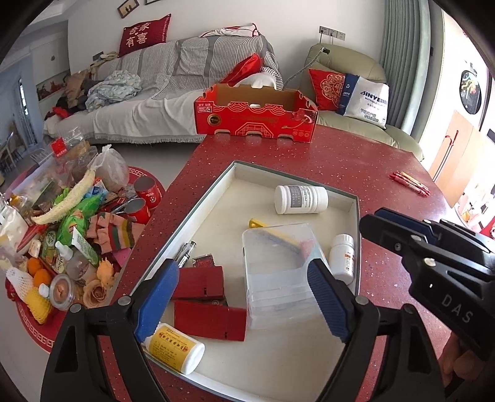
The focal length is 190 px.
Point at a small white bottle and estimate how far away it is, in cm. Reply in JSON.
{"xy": [342, 257], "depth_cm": 18.6}
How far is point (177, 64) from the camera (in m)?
1.264
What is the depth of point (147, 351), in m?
0.119
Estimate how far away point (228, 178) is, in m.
0.294
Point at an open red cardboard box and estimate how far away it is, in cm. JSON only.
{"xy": [255, 114], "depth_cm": 39.8}
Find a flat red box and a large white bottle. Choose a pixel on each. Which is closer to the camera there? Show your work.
Flat red box: at (210, 320), depth ~ 15.1 cm
Large white bottle: at (302, 199), depth ~ 23.9 cm
Comparison: 15.1 < 23.9
Closer: flat red box
